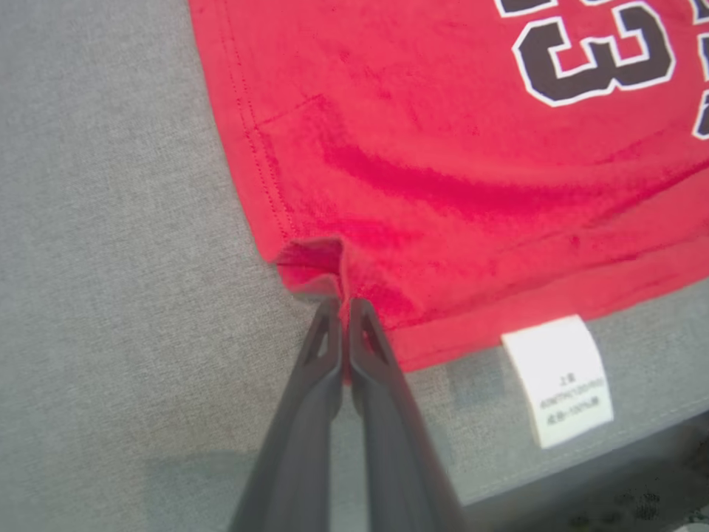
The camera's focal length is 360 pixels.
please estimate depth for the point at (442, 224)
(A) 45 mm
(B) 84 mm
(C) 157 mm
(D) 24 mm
C

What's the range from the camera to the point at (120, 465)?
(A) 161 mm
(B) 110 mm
A

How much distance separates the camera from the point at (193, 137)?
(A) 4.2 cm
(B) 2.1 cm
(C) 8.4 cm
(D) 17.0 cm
D

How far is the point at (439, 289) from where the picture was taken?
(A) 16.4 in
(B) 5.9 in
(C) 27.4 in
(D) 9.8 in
B

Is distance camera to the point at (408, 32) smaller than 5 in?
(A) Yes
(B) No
B

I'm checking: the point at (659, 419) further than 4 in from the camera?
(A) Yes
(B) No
A

